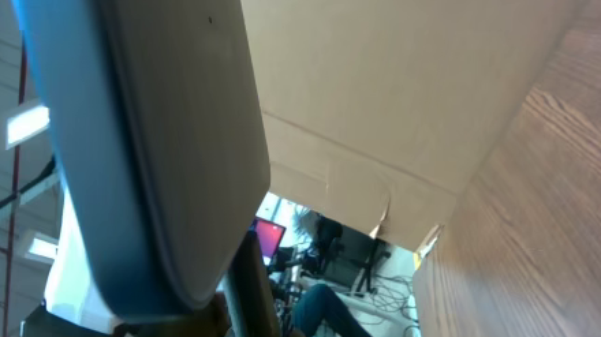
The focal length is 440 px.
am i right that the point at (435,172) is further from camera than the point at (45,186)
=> No.
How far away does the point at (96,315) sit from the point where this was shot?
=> 26.8 cm.
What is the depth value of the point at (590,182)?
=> 50.4 cm.
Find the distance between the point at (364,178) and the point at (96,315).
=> 66.6 cm.
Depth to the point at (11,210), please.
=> 325.5 cm.
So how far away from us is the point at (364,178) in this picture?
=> 88.0 cm.
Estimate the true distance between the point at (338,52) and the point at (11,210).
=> 340.4 cm.
